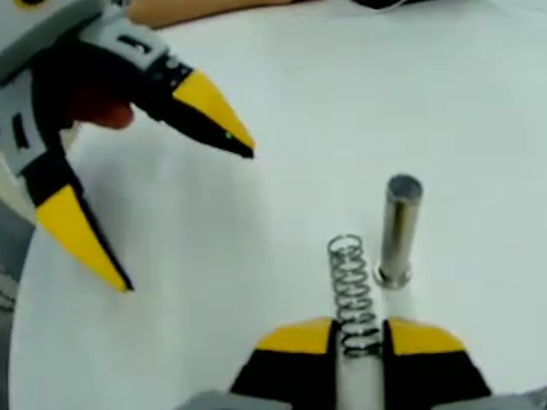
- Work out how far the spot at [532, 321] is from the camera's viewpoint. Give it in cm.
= 9.9
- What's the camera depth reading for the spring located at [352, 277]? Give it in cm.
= 13.7
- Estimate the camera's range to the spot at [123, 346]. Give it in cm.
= 13.7
